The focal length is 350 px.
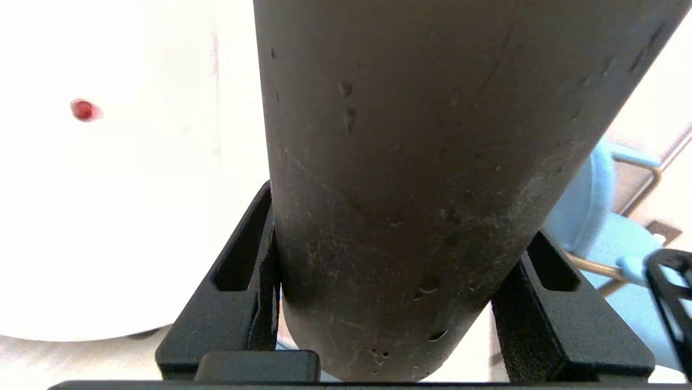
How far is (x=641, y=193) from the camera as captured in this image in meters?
1.173

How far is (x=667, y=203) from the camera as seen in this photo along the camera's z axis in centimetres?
118.7

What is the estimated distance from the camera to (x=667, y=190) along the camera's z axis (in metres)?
1.161

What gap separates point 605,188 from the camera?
57.2 centimetres

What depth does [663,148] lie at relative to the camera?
3.576 feet

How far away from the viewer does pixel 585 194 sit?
59.4 centimetres
